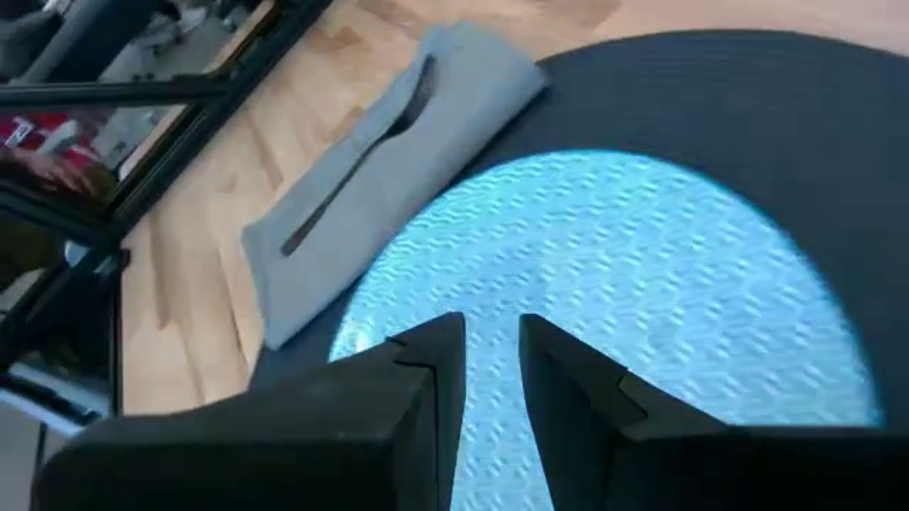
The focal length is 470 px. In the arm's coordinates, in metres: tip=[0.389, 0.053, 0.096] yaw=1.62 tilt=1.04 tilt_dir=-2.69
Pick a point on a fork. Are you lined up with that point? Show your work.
Fork: at (355, 163)
Where the gripper would land if lowered vertically: (600, 404)
Offset right in the image ≈ -0.145 m
Offset up in the image ≈ 0.189 m
Image right, in the arm's axes = (cos(yaw), sin(yaw)) = (cos(1.62), sin(1.62)) = (-0.049, 0.999)
Image up, in the arm's axes = (-sin(yaw), cos(yaw)) = (-0.999, -0.049)
Move = offset right * image right + offset up * image up = -0.145 * (-0.049, 0.999) + 0.189 * (-0.999, -0.049) = (-0.182, -0.154) m
Goal = tip + move = (0.389, 0.053) + (-0.182, -0.154) = (0.207, -0.101) m
Length of the move = sqrt((-0.182)^2 + (-0.154)^2) = 0.238 m
Lined up (within 0.02 m)? 0.238 >= 0.02, so no
